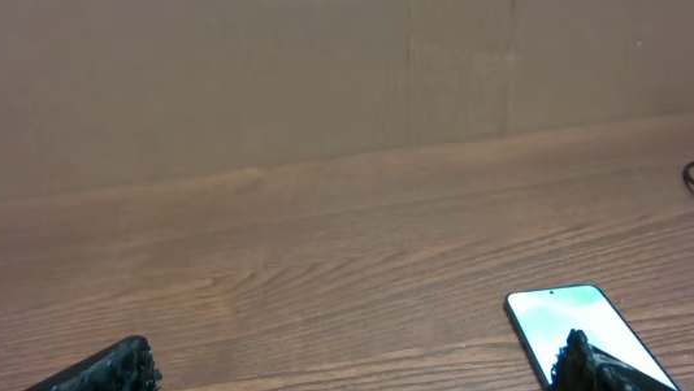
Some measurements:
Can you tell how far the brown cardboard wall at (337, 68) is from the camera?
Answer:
22.7 in
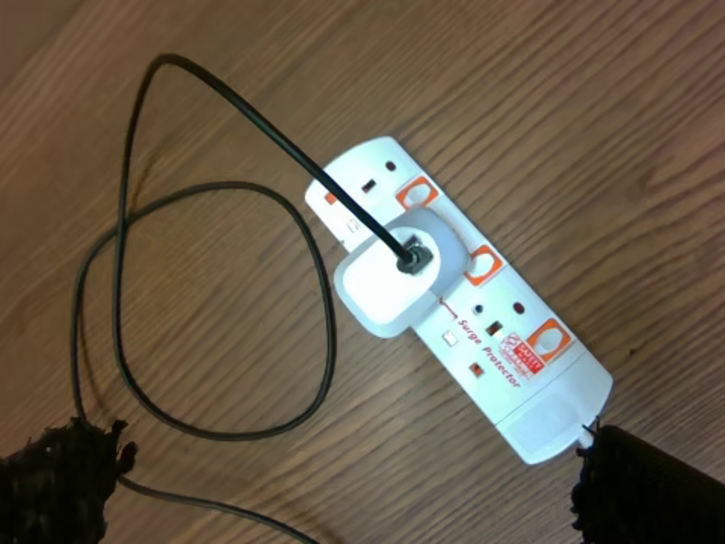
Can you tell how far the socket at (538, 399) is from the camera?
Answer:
10.3 in
